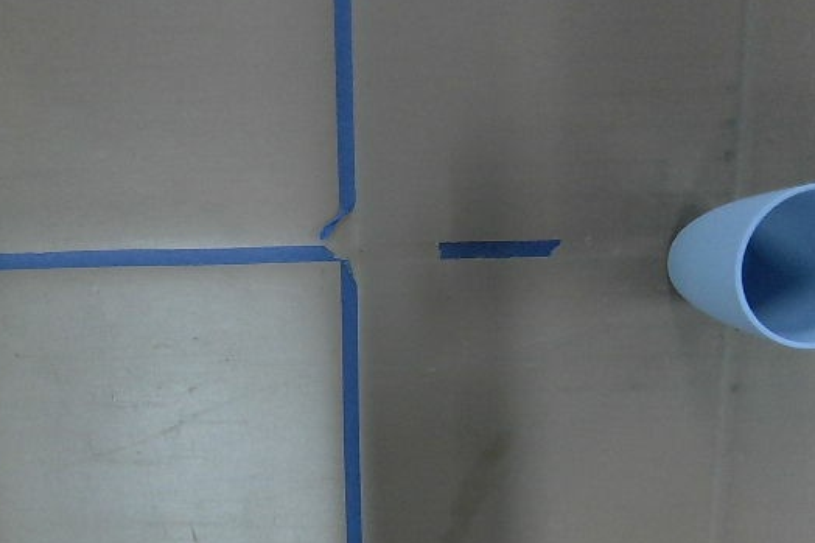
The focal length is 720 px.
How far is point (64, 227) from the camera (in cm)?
43.9
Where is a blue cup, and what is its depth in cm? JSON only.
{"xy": [772, 265], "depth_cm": 42.7}
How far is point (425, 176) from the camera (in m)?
0.437
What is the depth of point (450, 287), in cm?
44.8
